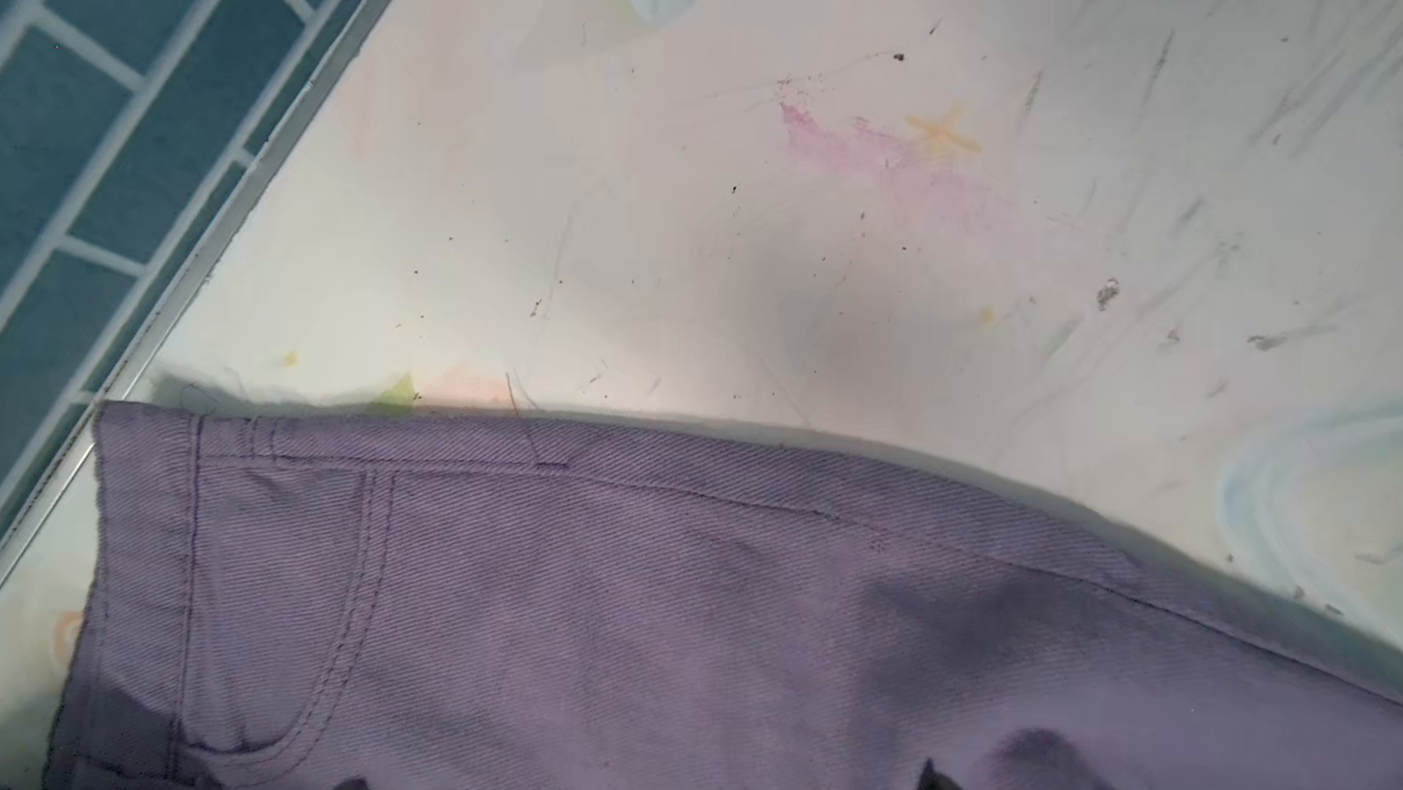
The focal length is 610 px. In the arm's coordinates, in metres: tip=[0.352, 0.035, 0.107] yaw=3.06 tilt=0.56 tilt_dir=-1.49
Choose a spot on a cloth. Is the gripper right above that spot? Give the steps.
Cloth: pixel (639, 655)
Going straight down, the gripper lands at: (678, 626)
Error right in the image ≈ -0.011 m
Error up in the image ≈ -0.009 m
Image right, in the arm's axes = (cos(yaw), sin(yaw)) = (cos(3.06), sin(3.06)) = (-0.997, 0.082)
Image up, in the arm's axes = (-sin(yaw), cos(yaw)) = (-0.082, -0.997)
Move = error right × image right + error up × image up = -0.011 × (-0.997, 0.082) + (-0.009) × (-0.082, -0.997) = (0.012, 0.008) m
Target = tip + move = (0.352, 0.035) + (0.012, 0.008) = (0.364, 0.043) m
Distance to move = √(0.012² + 0.008²) = 0.014 m
Lined up (within 0.02 m)? 0.014 < 0.02, so yes
